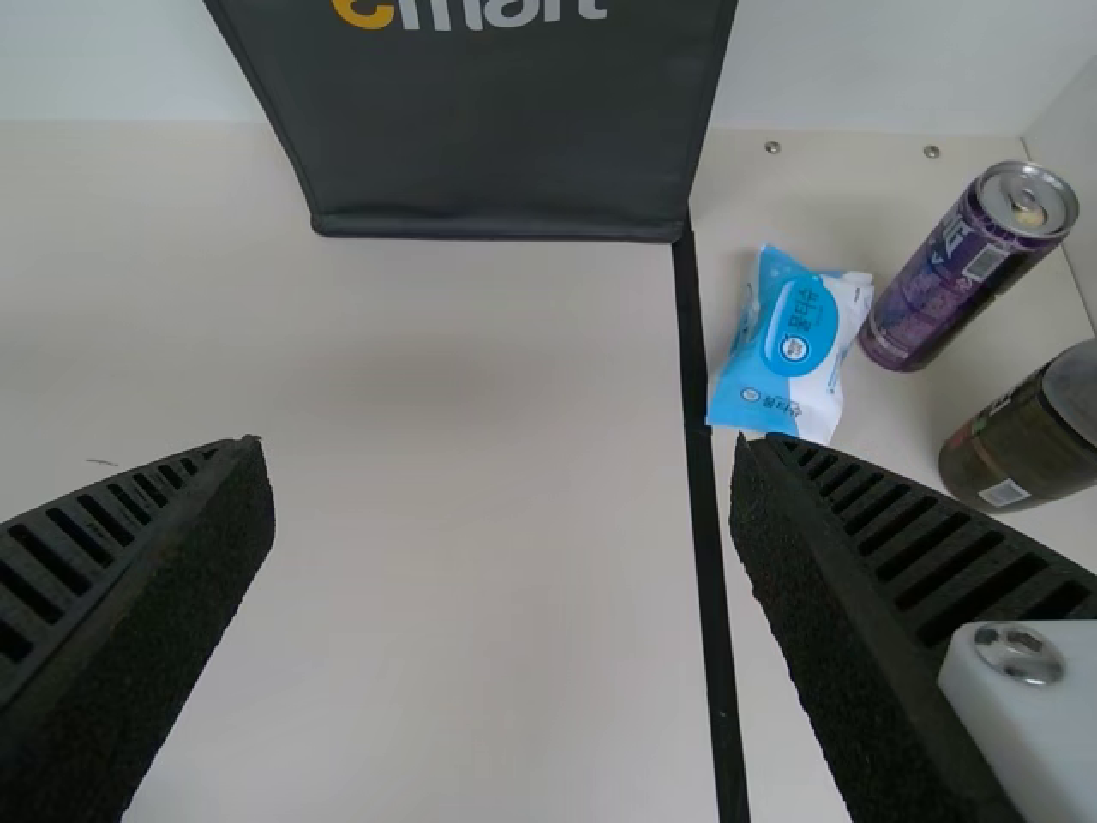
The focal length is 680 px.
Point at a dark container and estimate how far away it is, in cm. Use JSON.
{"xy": [1027, 438], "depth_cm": 37.9}
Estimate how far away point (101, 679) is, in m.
0.07
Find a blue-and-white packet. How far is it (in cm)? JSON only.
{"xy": [789, 342], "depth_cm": 44.5}
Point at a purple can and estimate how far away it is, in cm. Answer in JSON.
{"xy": [960, 275], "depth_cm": 40.8}
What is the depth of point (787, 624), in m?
0.09
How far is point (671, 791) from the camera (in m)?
0.38
